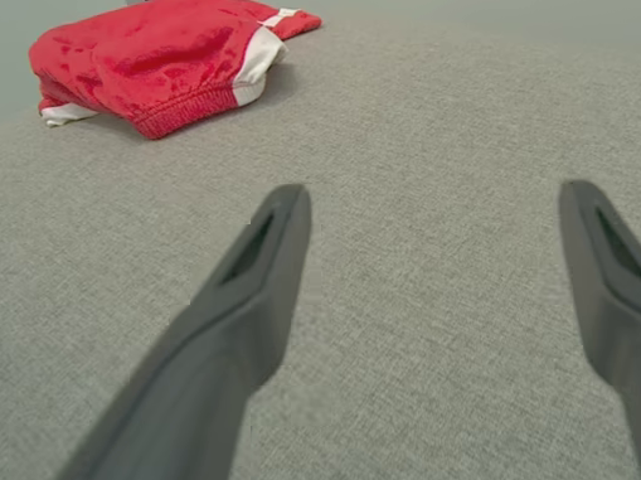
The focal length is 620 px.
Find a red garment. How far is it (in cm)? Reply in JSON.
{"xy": [163, 61], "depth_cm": 40.8}
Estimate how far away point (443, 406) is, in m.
0.204
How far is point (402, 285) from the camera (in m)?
0.250
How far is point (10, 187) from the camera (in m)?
0.381
